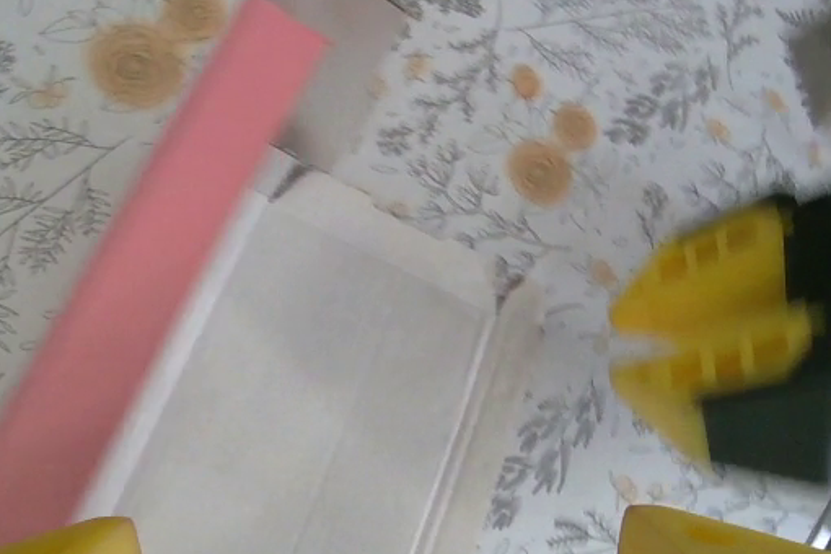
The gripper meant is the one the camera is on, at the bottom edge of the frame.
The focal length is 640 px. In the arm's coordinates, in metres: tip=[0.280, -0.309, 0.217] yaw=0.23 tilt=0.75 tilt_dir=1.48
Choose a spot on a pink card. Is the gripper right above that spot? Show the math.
Pink card: pixel (41, 455)
Going straight down, the gripper lands at: (247, 497)
Error right in the picture ≈ -0.060 m
Error up in the picture ≈ 0.014 m
Picture right, in the arm's axes = (cos(yaw), sin(yaw)) = (cos(0.23), sin(0.23)) = (0.974, 0.228)
Picture up, in the arm's axes = (-sin(yaw), cos(yaw)) = (-0.228, 0.974)
Move = error right · picture right + error up · picture up = -0.060 · (0.974, 0.228) + 0.014 · (-0.228, 0.974) = (-0.062, 0.000) m
Target = tip + move = (0.280, -0.309) + (-0.062, 0.000) = (0.218, -0.309) m
Distance to move = √((-0.062)² + 0.000²) = 0.062 m
Lined up (within 0.02 m)? 0.062 ≥ 0.02, so no
